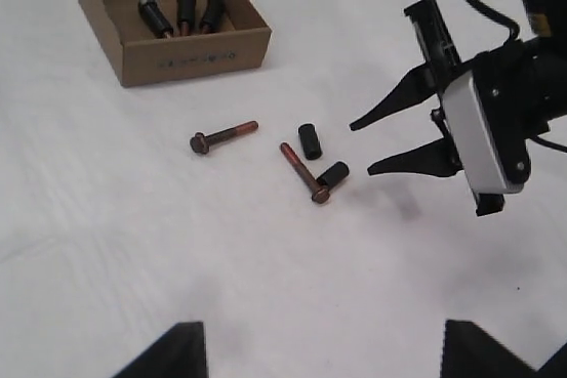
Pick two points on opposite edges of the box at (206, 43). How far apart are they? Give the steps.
True size ≈ 16.2 cm
Opposite edges: (99, 43), (268, 43)
Apparent size = 268 - 99 = 169 px
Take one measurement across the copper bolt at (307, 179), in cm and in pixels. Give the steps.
True size ≈ 7.2 cm
Opposite edges: (281, 150), (327, 201)
Apparent size = sqrt((327 - 281)^2 + (201 - 150)^2) = 69 px
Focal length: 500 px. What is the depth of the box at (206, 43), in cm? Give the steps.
Distance = focal length * true size / apparent size = 500 * 16.2 / 169 = 47.9 cm
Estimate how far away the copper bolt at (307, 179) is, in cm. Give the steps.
Distance = focal length * true size / apparent size = 500 * 7.2 / 69 = 52.2 cm
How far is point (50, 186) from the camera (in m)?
0.419
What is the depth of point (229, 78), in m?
0.541
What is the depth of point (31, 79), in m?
0.461
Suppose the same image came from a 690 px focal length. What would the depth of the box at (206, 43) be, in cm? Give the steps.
Distance = focal length * true size / apparent size = 690 * 16.2 / 169 = 66.1 cm
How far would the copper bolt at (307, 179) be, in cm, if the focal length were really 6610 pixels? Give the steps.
Distance = focal length * true size / apparent size = 6610 * 7.2 / 69 = 689.7 cm
